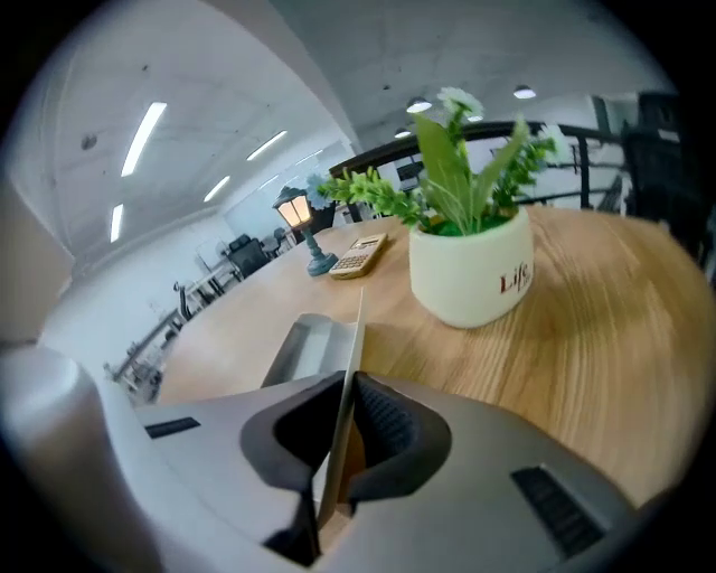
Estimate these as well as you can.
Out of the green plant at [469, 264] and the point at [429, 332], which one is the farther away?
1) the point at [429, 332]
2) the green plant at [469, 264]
1

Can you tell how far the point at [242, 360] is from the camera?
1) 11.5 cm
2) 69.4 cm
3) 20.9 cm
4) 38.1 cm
3

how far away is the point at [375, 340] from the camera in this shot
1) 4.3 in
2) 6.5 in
2

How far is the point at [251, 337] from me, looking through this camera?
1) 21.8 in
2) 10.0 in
2

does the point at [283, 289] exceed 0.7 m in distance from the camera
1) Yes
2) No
2

